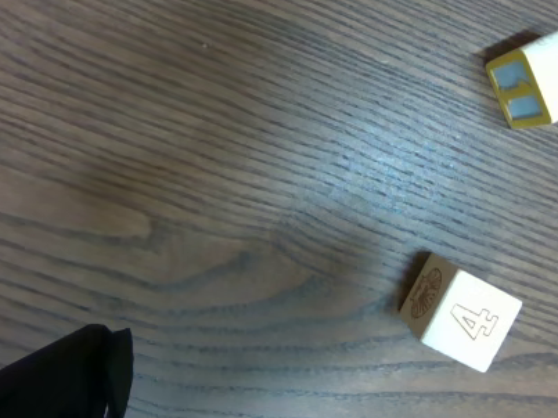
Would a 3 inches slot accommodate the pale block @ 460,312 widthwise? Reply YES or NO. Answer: YES
